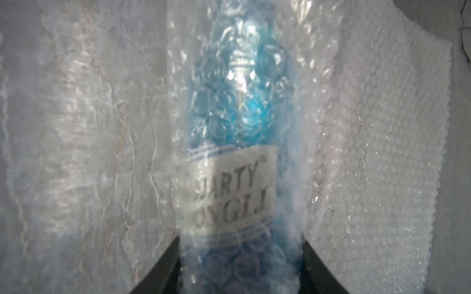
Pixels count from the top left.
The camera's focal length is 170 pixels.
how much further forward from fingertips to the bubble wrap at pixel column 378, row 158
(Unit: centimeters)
~6.9 cm
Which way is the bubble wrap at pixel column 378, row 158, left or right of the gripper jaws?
right
